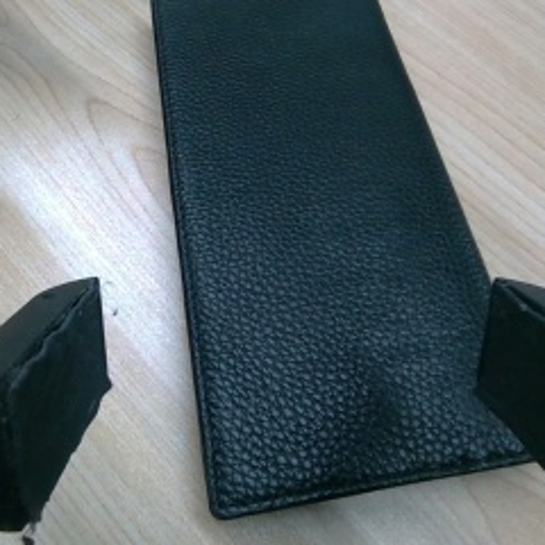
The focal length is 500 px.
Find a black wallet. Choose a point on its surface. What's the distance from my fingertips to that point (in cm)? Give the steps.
Where the fingertips would meet: pixel (290, 300), depth ≈ 11.2 cm
Black wallet: pixel (337, 280), depth ≈ 14.5 cm
Forward = object depth - fingertip depth = 14.5 - 11.2 = 3.3 cm
Right of the fingertips ≈ 1.6 cm
Down from the fingertips ≈ -0.4 cm
Straight-line distance = sqrt(forward^2 + right^2 + down^2) = sqrt(3.3^2 + 1.6^2 + (-0.4)^2) = 3.7 cm
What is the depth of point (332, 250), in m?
0.149
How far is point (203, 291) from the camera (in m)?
0.141
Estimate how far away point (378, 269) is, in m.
0.148
